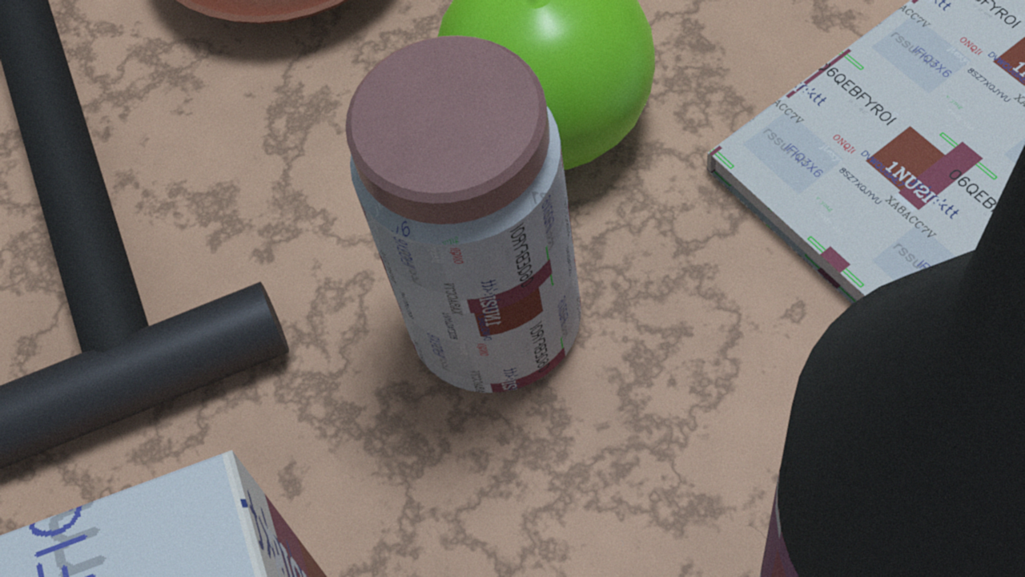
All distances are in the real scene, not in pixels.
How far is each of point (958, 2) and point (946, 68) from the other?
32mm

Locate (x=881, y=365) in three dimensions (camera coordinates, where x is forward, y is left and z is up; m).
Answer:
(0.240, -0.063, -0.013)

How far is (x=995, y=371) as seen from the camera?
212 millimetres

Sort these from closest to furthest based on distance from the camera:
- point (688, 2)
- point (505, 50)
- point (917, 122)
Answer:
point (505, 50), point (917, 122), point (688, 2)

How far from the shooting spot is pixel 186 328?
18.79 inches

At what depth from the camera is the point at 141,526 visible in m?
0.242

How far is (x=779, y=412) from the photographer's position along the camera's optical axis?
0.469m

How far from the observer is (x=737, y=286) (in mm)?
493

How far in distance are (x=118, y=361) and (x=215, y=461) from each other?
242 mm

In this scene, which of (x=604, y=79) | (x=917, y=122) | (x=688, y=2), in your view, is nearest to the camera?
(x=604, y=79)

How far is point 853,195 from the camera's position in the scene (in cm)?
49.1

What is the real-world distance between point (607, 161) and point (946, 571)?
30.1cm

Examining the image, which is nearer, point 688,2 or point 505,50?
point 505,50

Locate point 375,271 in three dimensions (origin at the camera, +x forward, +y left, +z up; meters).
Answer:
(0.511, 0.050, 0.006)

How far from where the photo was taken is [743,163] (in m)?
0.502

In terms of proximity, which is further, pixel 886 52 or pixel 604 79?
pixel 886 52

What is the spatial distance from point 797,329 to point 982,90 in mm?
114

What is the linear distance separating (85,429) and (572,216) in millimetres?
187

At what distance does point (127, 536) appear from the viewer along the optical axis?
241mm

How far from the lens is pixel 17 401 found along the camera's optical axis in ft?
1.544

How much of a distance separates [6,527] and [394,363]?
143 mm

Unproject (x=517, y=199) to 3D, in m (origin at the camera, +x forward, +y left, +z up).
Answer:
(0.388, -0.001, 0.025)
